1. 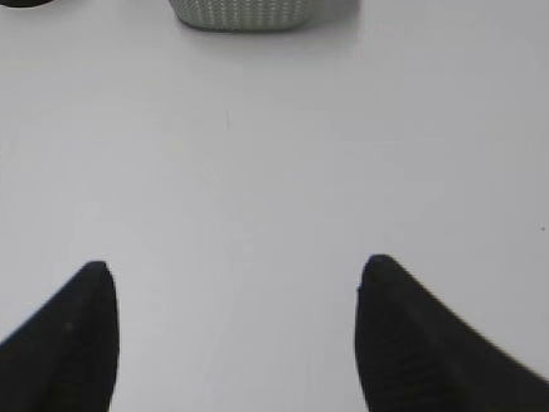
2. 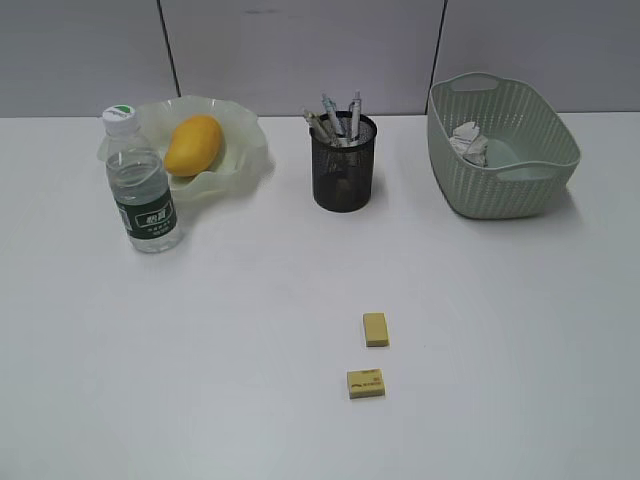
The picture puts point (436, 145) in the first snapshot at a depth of 44.1 cm.
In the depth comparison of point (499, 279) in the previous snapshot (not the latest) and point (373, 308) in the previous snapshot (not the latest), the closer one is point (373, 308) in the previous snapshot (not the latest).
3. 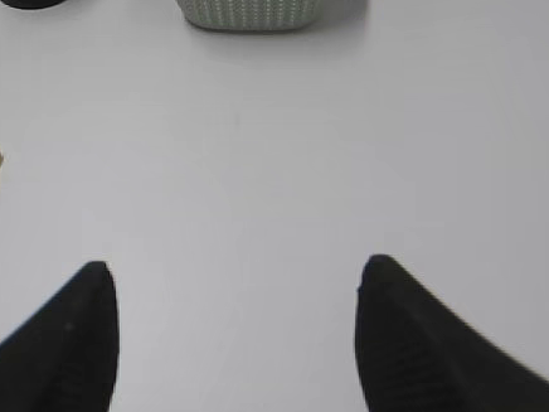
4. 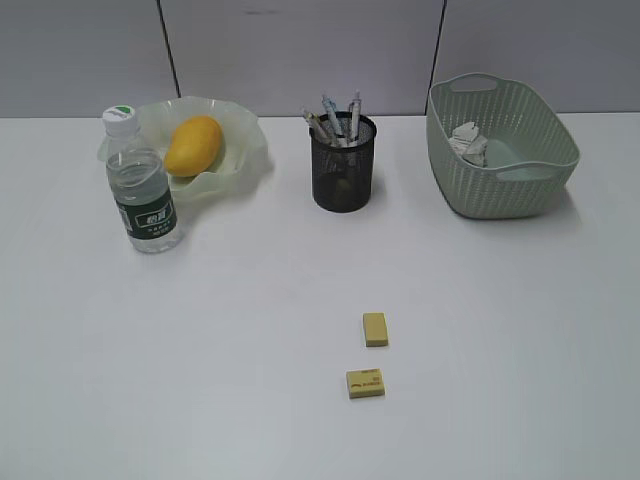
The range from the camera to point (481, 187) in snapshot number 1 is 42.1 cm.
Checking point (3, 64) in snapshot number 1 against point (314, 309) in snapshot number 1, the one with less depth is point (314, 309) in snapshot number 1.
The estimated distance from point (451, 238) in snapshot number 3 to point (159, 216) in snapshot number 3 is 18.7 cm.
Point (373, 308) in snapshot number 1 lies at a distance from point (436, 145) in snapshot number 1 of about 35.0 cm.
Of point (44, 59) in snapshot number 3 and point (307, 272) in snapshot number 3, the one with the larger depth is point (44, 59) in snapshot number 3.
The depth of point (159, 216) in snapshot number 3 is 40.4 cm.
